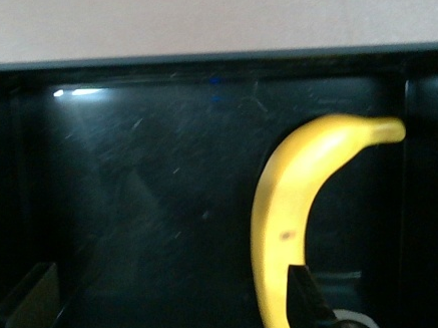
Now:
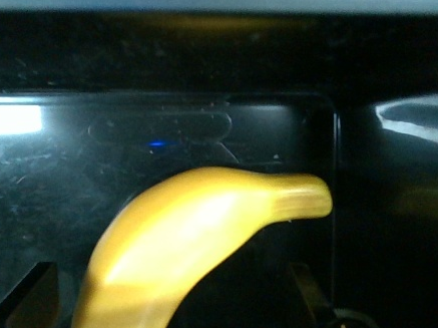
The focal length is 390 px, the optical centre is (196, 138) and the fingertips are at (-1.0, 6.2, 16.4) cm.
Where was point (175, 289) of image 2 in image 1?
[318, 180]
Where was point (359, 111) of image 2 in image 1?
[424, 79]
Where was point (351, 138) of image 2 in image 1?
[418, 95]
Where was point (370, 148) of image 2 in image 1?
[431, 101]
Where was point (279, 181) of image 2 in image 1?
[374, 121]
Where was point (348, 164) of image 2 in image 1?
[415, 110]
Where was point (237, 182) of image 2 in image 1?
[350, 122]
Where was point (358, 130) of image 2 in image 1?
[423, 90]
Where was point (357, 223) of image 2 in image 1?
[420, 145]
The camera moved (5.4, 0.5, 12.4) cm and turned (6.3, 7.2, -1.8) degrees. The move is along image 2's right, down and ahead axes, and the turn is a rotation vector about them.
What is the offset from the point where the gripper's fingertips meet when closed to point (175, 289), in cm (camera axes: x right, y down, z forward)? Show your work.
Same point in image 1: (318, 180)
Lens distortion: small
Without the rotation = (318, 180) rotated by (-6.3, -7.2, 1.8) degrees = (266, 225)
Shift in x = 266 - 175 = 91 px
Pixels from centre = 266 - 196 = 70 px
Depth = (focal length · move right - pixels from centre · move ahead) / shift = (390 · 5.4 - 70 · 12.4) / 91 = (2106 - 868) / 91 = 1238 / 91 = 13.6 cm
Right of the camera = (x - centre x) · depth / focal length = (175 - 196) · 13.6 / 390 = -0.7 cm
Down from the camera = (y - centre y) · depth / focal length = (289 - 138) · 13.6 / 390 = 5.3 cm
Offset = (right, down, depth) - fingertips = (-0.7, 5.3, 13.6) - (-1.0, 6.2, 16.4) = (0.3, -0.9, -2.8) cm
Between the fingers? maybe
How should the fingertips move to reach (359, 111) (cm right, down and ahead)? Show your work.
Same point in image 1: (424, 79)
Lens distortion: small, but the shift is too small to rely on once the turn is undone
Depth ≈ 15.8 cm
Right of the camera = (x - centre x) · depth / focal length = (359 - 196) · 15.8 / 390 = 6.6 cm
Down from the camera = (y - centre y) · depth / focal length = (111 - 138) · 15.8 / 390 = -1.1 cm
Offset = (right, down, depth) - fingertips = (6.6, -1.1, 15.8) - (-1.0, 6.2, 16.4) = (7.6, -7.3, -0.6) cm
Between the fingers? no
